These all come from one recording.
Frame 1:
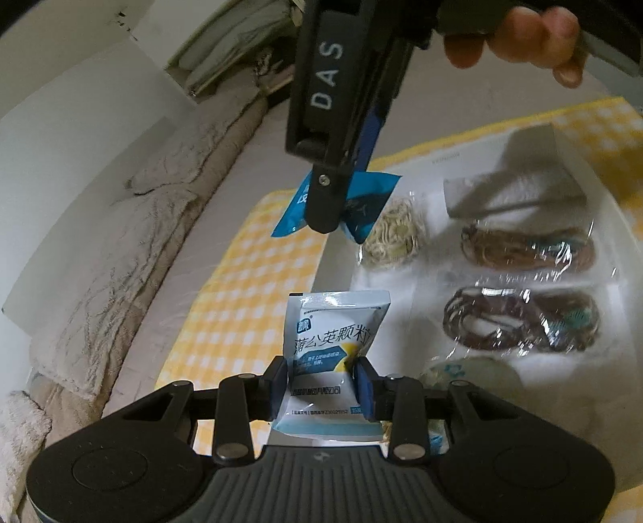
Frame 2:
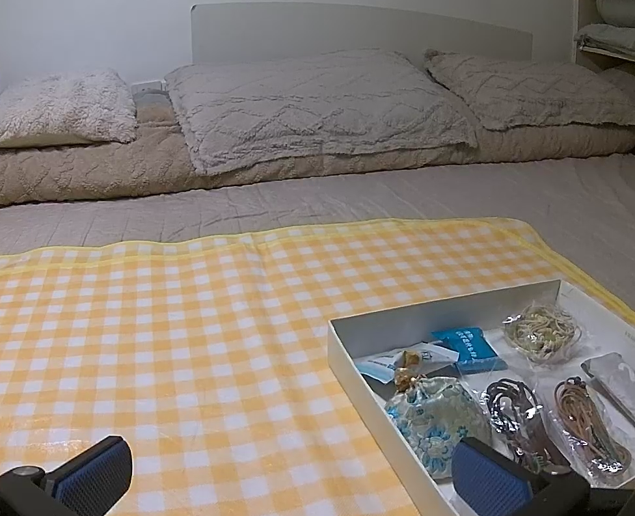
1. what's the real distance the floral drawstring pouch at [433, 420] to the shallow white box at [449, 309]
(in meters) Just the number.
0.178
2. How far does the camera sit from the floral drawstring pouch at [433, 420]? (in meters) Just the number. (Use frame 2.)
0.352
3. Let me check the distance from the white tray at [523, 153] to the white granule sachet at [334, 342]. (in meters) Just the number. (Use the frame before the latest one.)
0.293
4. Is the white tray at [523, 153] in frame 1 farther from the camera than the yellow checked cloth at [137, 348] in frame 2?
No
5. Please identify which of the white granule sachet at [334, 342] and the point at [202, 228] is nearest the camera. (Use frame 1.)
white granule sachet at [334, 342]
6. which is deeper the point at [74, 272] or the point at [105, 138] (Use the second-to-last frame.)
point at [105, 138]
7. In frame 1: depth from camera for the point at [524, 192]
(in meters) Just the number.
0.221
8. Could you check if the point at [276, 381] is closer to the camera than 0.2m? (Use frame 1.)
Yes
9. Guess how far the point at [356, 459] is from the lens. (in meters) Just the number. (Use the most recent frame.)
0.362
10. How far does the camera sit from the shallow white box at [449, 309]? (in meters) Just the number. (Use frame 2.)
0.507
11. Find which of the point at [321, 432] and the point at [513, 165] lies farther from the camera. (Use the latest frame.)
point at [513, 165]
